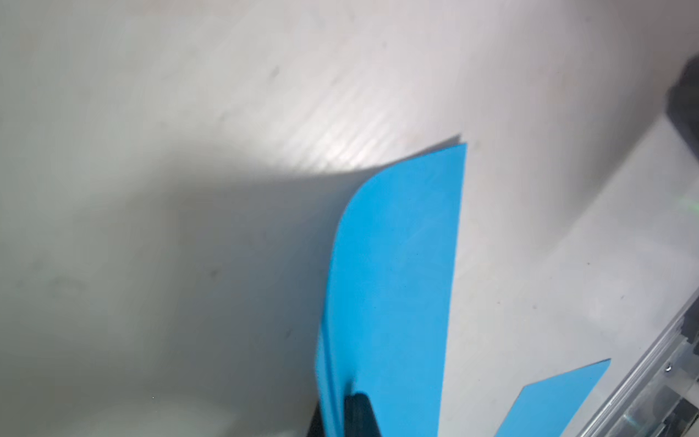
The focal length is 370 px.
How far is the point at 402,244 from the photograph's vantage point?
0.270 ft

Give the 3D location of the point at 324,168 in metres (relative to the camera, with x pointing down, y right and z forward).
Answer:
(-0.008, -0.004, 0.061)

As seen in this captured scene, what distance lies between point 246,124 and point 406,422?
10.9 centimetres

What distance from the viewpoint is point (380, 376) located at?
0.103 metres

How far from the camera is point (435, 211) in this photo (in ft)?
0.268

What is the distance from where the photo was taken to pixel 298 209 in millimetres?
63

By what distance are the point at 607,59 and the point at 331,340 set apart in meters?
0.089

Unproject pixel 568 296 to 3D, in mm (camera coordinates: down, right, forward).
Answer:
(29, 86, 148)

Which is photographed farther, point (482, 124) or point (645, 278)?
point (645, 278)

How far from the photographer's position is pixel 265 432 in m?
0.091

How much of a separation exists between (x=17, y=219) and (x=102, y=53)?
0.84 inches

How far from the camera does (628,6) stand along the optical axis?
0.263ft

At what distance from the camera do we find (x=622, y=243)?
152 millimetres

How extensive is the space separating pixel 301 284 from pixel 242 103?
3.6 centimetres

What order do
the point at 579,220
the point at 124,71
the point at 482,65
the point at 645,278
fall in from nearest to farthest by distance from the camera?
the point at 124,71 → the point at 482,65 → the point at 579,220 → the point at 645,278

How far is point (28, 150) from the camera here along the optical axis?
0.135 ft

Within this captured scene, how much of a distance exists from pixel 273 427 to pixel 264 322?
0.033m

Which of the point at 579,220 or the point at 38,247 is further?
the point at 579,220

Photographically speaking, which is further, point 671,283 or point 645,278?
point 671,283

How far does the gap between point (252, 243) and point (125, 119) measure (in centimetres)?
2.6

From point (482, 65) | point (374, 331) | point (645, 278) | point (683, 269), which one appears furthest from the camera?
point (683, 269)

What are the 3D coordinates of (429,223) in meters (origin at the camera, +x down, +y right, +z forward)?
(0.001, 0.018, 0.083)

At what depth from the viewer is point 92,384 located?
60 millimetres
